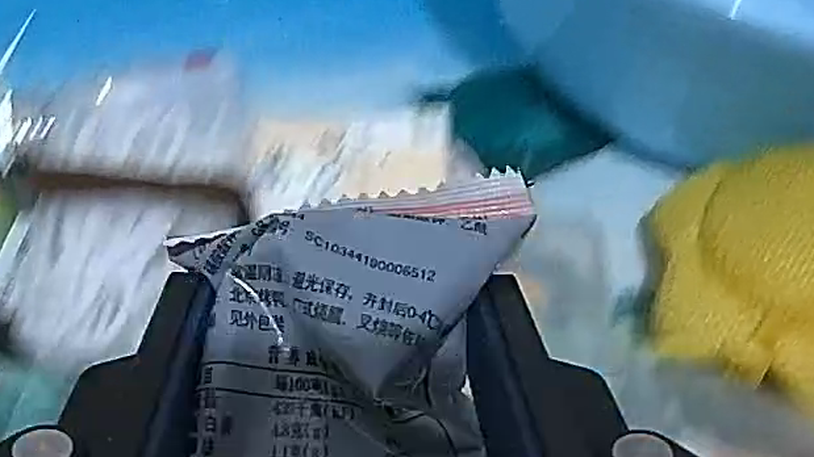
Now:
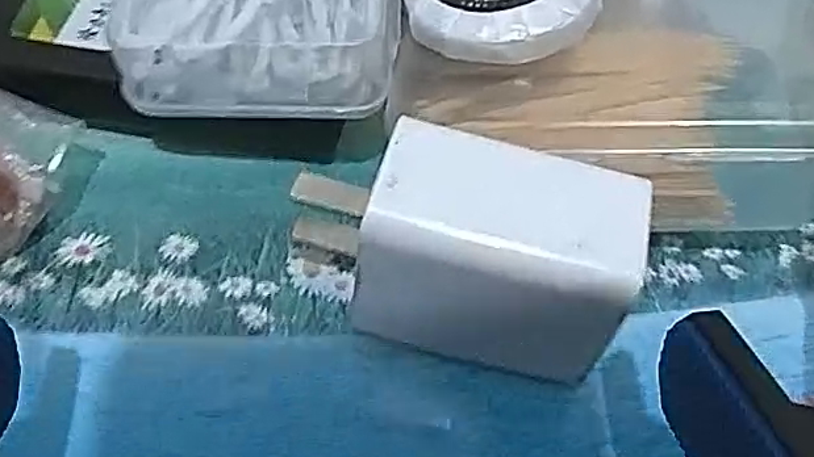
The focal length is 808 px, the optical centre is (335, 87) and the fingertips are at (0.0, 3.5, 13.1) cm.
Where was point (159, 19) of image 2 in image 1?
[55, 314]
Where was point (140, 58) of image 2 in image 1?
[40, 347]
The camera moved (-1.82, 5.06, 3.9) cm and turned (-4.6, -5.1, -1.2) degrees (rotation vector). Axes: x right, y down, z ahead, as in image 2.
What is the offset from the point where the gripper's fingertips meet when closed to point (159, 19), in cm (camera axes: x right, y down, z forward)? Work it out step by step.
Same point in image 1: (55, 314)
Lens distortion: too large to triangulate
Estimated depth ≈ 14.6 cm
Right of the camera = (x - centre x) × depth / focal length = (159 - 335) × 14.6 / 808 = -3.2 cm
Down from the camera = (y - centre y) × depth / focal length = (19 - 87) × 14.6 / 808 = -1.2 cm
Offset = (right, down, depth) - fingertips = (-3.2, -1.2, 14.6) - (0.0, 3.5, 13.1) = (-3.2, -4.7, 1.5) cm
Between the fingers? no
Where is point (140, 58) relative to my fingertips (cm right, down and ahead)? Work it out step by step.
Same point in image 1: (40, 347)
Lens distortion: too large to triangulate
Estimated depth ≈ 14.6 cm
Right of the camera = (x - centre x) × depth / focal length = (140 - 335) × 14.6 / 808 = -3.5 cm
Down from the camera = (y - centre y) × depth / focal length = (58 - 87) × 14.6 / 808 = -0.5 cm
Offset = (right, down, depth) - fingertips = (-3.5, -0.5, 14.6) - (0.0, 3.5, 13.1) = (-3.5, -4.0, 1.5) cm
Between the fingers? no
